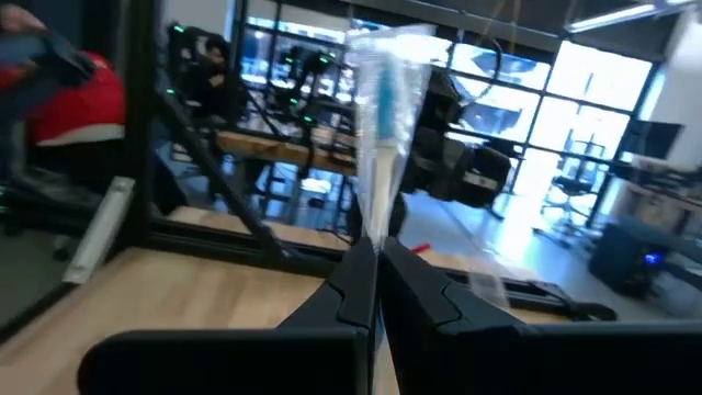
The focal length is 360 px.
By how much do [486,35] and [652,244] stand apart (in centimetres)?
267.3

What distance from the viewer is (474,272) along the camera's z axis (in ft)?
2.156

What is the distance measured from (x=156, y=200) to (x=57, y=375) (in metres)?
0.276

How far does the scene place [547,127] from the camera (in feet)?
13.934

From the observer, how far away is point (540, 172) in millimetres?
4315

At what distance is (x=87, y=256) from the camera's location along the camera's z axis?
1.467ft

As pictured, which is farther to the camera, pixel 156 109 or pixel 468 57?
pixel 468 57

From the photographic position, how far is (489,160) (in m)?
0.354

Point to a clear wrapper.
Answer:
(383, 99)

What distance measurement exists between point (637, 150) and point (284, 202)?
3.400 m

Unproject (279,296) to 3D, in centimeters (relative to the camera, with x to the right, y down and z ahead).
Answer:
(-9.6, 14.0, 49.0)

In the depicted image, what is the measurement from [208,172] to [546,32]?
4.640 metres

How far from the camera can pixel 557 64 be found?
4.077m

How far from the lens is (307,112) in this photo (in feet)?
5.433

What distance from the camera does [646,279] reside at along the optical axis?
2702mm

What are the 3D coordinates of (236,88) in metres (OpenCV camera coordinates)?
(-0.542, -0.509, 1.717)

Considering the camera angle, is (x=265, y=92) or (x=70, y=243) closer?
(x=70, y=243)
